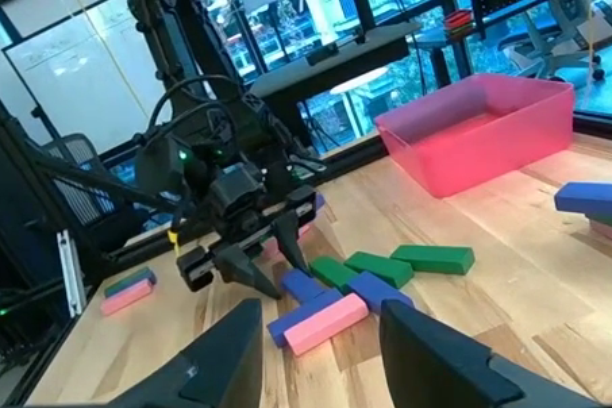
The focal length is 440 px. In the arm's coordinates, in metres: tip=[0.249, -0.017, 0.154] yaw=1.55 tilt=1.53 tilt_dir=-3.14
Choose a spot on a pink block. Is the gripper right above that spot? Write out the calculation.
Pink block: at (345, 312)
Going straight down, the gripper lands: below the picture
Offset right in the picture ≈ -0.024 m
Offset up in the picture ≈ 0.234 m
Picture right, in the arm's axes = (cos(yaw), sin(yaw)) = (cos(1.55), sin(1.55)) = (0.021, 1.000)
Picture up, in the arm's axes = (-sin(yaw), cos(yaw)) = (-1.000, 0.021)
Move = offset right × picture right + offset up × picture up = -0.024 × (0.021, 1.000) + 0.234 × (-1.000, 0.021) = (-0.235, -0.019) m
Target = tip + move = (0.249, -0.017) + (-0.235, -0.019) = (0.014, -0.036) m
Distance to move = √((-0.235)² + (-0.019)²) = 0.236 m
Lined up (within 0.02 m)? 0.236 ≥ 0.02, so no
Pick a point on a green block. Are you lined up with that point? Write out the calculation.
Green block: at (441, 260)
Going straight down, the gripper lands: below the picture
Offset right in the picture ≈ 0.071 m
Offset up in the picture ≈ 0.261 m
Picture right, in the arm's axes = (cos(yaw), sin(yaw)) = (cos(1.55), sin(1.55)) = (0.021, 1.000)
Picture up, in the arm's axes = (-sin(yaw), cos(yaw)) = (-1.000, 0.021)
Move = offset right × picture right + offset up × picture up = 0.071 × (0.021, 1.000) + 0.261 × (-1.000, 0.021) = (-0.260, 0.076) m
Target = tip + move = (0.249, -0.017) + (-0.260, 0.076) = (-0.011, 0.059) m
Distance to move = √((-0.260)² + 0.076²) = 0.271 m
Lined up (within 0.02 m)? 0.271 ≥ 0.02, so no
